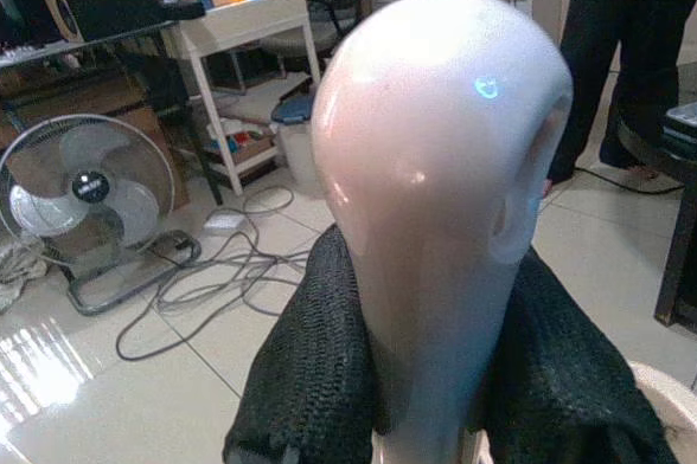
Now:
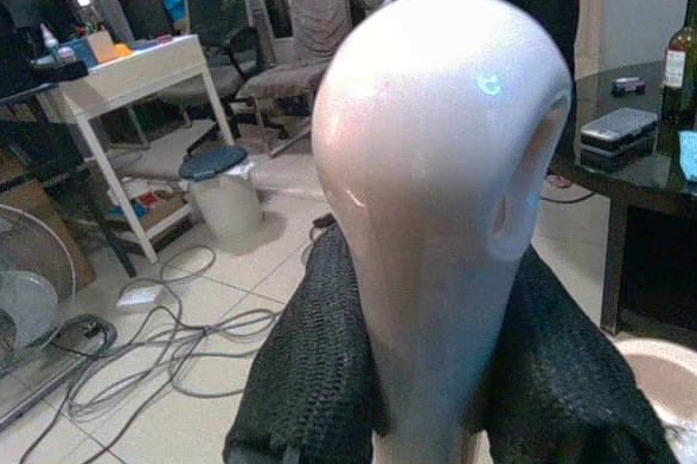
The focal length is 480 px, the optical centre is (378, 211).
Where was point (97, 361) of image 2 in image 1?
[184, 270]
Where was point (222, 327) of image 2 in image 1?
[291, 259]
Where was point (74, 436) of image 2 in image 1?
[160, 325]
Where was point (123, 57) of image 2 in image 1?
[236, 3]
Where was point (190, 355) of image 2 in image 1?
[260, 278]
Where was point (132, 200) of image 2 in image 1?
[227, 136]
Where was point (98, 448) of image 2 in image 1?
[178, 338]
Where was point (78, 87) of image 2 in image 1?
[195, 26]
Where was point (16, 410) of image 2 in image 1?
[116, 297]
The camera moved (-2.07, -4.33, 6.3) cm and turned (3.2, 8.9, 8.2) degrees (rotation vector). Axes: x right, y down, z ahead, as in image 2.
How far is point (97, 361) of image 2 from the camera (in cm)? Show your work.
Match in image 1: (184, 270)
Lens distortion: small
Corrected for the turn = (184, 270) rotated by (-3.2, -8.9, -8.2) degrees = (102, 338)
Shift in y = 338 - 361 = -23 px
Pixels from centre = 338 - 211 = 127 px
Depth = (focal length * move down - pixels from centre * move ahead) / shift = (480 * (-4.33) - 127 * 6.3) / (-23) = (-2078.4 - 800.1) / (-23) = -2878.5 / (-23) = 125.2 cm
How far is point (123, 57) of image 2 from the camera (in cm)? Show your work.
Match in image 1: (236, 3)
Lens distortion: small
Corrected for the turn = (236, 3) rotated by (-3.2, -8.9, -8.2) degrees = (126, 50)
Shift in y = 50 - 57 = -7 px, too small to triangulate
Depth: about 144.6 cm
